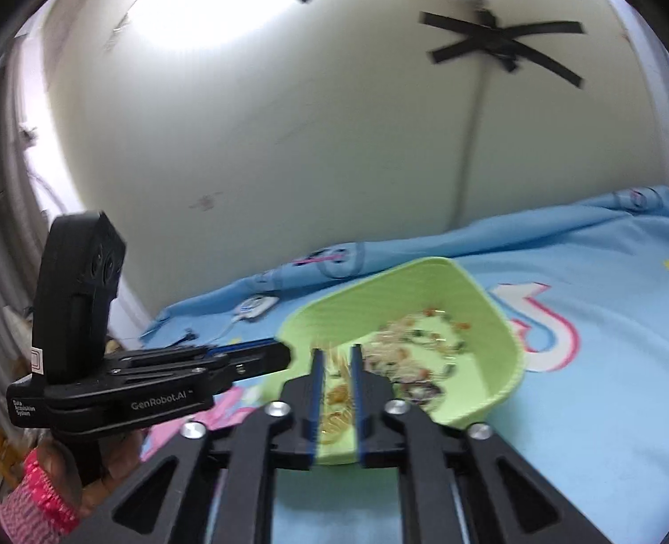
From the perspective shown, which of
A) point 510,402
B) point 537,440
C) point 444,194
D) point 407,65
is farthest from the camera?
point 444,194

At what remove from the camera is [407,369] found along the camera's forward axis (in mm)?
203

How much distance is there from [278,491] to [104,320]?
168 millimetres

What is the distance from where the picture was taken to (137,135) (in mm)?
399

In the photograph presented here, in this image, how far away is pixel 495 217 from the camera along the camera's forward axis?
272 mm

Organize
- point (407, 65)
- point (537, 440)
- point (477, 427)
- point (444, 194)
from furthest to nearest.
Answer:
point (444, 194), point (407, 65), point (537, 440), point (477, 427)

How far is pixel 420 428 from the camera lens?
67mm

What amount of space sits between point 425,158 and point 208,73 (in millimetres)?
346

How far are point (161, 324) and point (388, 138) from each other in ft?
2.423

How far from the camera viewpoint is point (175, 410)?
8.8 cm

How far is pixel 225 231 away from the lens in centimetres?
45.9

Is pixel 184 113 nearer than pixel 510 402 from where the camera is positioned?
No

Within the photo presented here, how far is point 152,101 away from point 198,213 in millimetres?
255

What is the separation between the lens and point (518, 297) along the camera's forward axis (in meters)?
0.207

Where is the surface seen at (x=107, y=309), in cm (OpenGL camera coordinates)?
(-14.0, -2.0, -12.3)

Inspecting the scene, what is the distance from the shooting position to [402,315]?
0.263 m

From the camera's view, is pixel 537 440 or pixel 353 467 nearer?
pixel 537 440

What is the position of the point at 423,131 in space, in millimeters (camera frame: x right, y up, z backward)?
(103, 167, -280)

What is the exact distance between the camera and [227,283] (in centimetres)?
52.6

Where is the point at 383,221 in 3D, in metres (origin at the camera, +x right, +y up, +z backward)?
(0.066, 0.068, -0.360)

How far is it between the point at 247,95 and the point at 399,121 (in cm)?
21.3

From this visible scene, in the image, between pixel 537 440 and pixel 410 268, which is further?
pixel 410 268

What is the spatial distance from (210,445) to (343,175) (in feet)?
1.098
